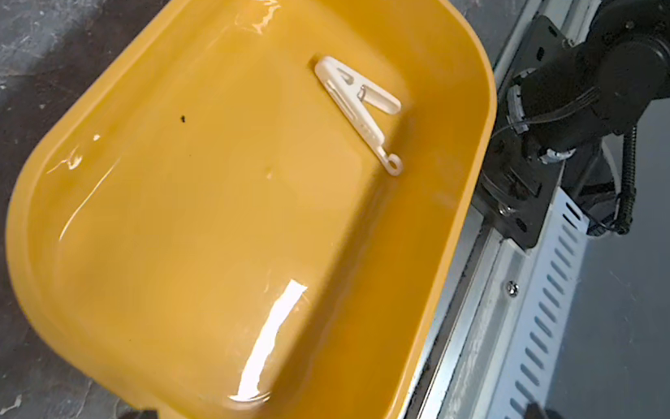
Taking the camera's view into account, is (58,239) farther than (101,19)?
No

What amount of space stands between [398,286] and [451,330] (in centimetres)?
8.6

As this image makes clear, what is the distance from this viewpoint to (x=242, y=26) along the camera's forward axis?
30.4 centimetres

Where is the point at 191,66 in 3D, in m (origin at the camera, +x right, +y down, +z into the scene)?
(-0.076, -0.071, 0.280)

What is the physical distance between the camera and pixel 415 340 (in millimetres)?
236

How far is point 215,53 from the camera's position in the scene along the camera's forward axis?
29.1 cm

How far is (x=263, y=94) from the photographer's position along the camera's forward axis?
0.301 meters

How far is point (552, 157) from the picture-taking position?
1.302 feet

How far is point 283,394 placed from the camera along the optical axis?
26.6 cm

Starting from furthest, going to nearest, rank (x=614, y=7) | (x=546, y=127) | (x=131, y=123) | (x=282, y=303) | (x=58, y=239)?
(x=546, y=127)
(x=614, y=7)
(x=282, y=303)
(x=131, y=123)
(x=58, y=239)

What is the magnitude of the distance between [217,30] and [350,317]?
16.0cm

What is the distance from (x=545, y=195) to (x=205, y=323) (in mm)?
258

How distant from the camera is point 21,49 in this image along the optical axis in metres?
0.241

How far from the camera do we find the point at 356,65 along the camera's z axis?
0.341 m

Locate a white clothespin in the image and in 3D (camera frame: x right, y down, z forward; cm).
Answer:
(356, 111), at (1.3, -5.6, 31.8)

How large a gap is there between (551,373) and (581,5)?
1.086ft

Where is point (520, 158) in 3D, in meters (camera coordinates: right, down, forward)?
(0.131, -0.035, 0.383)

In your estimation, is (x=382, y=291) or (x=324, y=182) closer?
(x=382, y=291)

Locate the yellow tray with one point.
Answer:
(54, 184)
